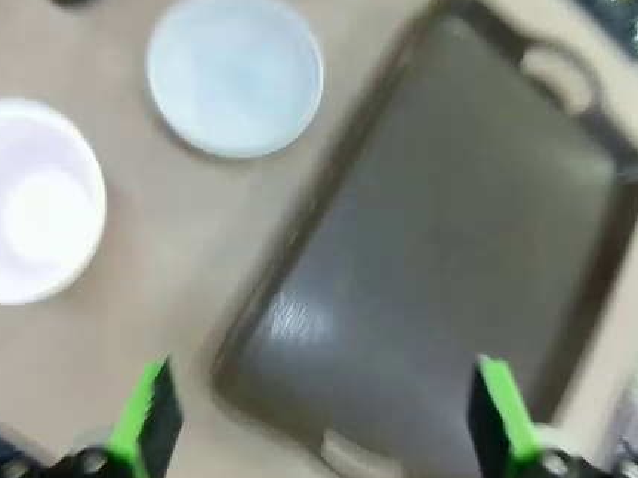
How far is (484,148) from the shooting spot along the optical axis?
433 mm

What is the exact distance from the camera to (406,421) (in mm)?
405

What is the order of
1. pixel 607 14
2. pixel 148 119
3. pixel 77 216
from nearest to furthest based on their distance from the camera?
1. pixel 77 216
2. pixel 148 119
3. pixel 607 14

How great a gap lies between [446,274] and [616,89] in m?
0.298

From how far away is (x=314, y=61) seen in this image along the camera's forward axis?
1.132ft

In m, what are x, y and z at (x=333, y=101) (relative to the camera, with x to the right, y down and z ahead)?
(0.011, -0.104, 0.399)

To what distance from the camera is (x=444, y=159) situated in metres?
0.421

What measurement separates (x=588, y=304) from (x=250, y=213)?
0.318 m

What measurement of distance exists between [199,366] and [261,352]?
0.045 metres

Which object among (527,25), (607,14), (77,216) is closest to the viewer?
(77,216)

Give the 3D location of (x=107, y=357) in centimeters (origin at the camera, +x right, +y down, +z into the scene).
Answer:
(-14.4, 8.2, 34.2)

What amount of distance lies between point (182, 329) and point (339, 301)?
0.376 feet

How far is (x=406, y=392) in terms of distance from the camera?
405 mm

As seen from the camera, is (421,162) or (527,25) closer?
(421,162)

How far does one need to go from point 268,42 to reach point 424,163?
0.152m

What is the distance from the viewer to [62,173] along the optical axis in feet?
1.009

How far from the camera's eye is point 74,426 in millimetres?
332

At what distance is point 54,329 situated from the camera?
1.089ft

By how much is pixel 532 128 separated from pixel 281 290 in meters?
0.268

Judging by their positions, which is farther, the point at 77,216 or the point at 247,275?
the point at 247,275

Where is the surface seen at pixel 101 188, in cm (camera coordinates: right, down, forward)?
(-10.6, -2.4, 24.6)

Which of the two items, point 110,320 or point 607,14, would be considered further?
point 607,14

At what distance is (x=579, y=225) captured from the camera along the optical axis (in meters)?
0.466
